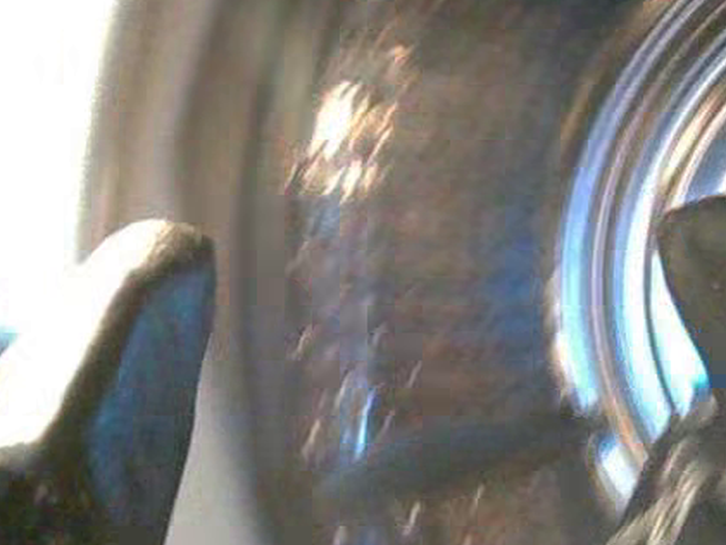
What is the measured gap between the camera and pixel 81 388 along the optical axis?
0.06 metres

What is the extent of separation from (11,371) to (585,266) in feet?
1.72

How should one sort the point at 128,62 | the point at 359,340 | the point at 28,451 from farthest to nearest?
the point at 359,340, the point at 128,62, the point at 28,451

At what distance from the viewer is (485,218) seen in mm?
511

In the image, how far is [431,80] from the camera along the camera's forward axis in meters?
0.45

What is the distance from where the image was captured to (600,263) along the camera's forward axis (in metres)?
0.55

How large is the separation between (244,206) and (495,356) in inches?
9.39

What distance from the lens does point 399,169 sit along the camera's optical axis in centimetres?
43.8

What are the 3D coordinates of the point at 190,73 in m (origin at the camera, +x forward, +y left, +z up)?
(0.279, 0.068, 0.079)

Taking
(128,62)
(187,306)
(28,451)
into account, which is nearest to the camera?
(28,451)

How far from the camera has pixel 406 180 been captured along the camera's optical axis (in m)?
0.45

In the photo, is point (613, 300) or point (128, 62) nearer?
point (128, 62)

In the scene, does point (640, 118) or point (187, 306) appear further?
point (640, 118)

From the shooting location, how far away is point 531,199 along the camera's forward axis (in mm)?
542

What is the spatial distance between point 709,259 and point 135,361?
0.227 ft

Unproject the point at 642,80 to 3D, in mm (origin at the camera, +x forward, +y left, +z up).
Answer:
(544, -223, 153)

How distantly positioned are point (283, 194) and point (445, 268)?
15.7cm

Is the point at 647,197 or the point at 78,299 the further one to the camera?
the point at 647,197

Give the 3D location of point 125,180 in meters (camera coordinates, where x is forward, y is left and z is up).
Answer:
(0.268, 0.090, 0.035)

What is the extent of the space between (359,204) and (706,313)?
1.086 feet

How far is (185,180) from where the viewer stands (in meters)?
0.29

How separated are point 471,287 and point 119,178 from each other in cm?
29.0

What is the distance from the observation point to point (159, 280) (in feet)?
0.26
